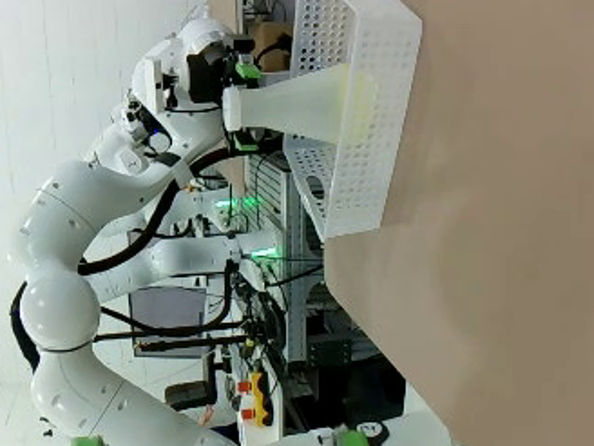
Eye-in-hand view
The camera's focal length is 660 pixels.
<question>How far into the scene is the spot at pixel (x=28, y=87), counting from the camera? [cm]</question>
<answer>Estimated at 398.5cm.</answer>
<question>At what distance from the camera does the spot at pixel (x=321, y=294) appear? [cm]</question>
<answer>About 210.4cm.</answer>
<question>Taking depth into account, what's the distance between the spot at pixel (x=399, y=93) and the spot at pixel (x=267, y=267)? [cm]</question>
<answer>About 126.4cm apart.</answer>
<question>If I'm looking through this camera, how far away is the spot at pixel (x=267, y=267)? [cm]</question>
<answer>Around 189.3cm.</answer>
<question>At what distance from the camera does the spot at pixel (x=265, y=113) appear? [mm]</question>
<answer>It's 791mm away.</answer>
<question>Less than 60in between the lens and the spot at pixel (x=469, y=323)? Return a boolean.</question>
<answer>true</answer>
